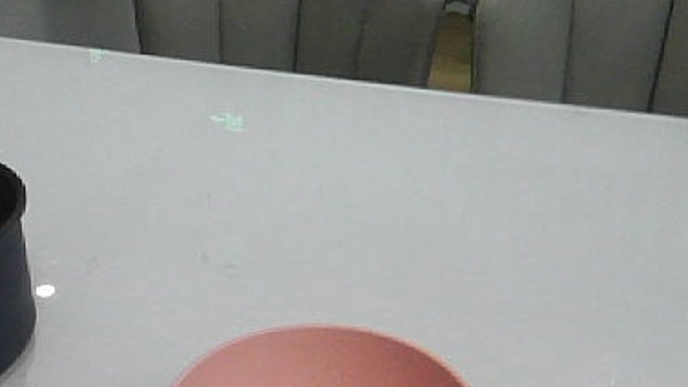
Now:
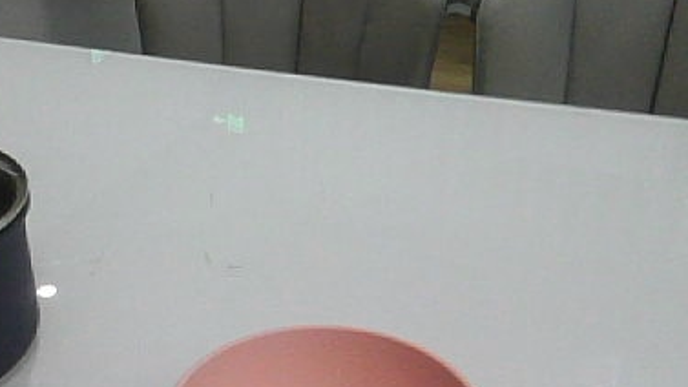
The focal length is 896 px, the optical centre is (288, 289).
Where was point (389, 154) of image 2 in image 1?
[387, 153]
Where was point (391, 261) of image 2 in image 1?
[389, 260]
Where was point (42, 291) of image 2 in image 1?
[40, 291]
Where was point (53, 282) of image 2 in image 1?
[51, 281]
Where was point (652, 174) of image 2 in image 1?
[650, 172]
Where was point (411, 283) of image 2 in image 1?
[409, 282]
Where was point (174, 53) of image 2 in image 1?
[172, 53]
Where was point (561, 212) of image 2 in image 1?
[559, 211]
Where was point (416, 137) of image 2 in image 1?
[414, 136]
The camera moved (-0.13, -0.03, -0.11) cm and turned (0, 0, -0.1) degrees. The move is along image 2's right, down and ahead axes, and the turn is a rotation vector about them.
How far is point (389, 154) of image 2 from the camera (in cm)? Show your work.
Match in image 1: (387, 153)
Lens distortion: small
Corrected for the turn = (387, 153) rotated by (0, 0, 0.1) degrees = (387, 153)
Disparity in x = 387 − 389 = -2 px, too small to triangulate
Depth by eye ≈ 75.6 cm
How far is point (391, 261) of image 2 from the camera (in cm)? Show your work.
Match in image 1: (389, 260)
Lens distortion: small
Corrected for the turn = (389, 260) rotated by (0, 0, 0.1) degrees = (389, 260)
Disparity in x = 389 − 391 = -2 px, too small to triangulate
Depth by eye ≈ 60.1 cm
